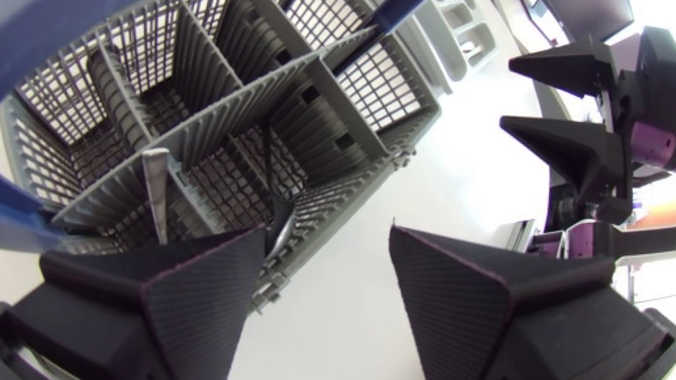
From the look of it, the surface at (241, 176) is 22 centimeters from the camera.
In terms of distance to the camera, between the surface at (370, 206) and the surface at (237, 245) the larger belongs to the surface at (370, 206).
Checking the surface at (563, 153) against the surface at (307, 305), the farther from the camera turns out to be the surface at (307, 305).
Of the two, the surface at (329, 299) and the surface at (155, 16), the farther is the surface at (329, 299).
The surface at (155, 16) and the surface at (237, 245) are 13 centimeters apart.
Measured point to point, the surface at (329, 299) and the surface at (241, 176) are 13 centimeters apart.
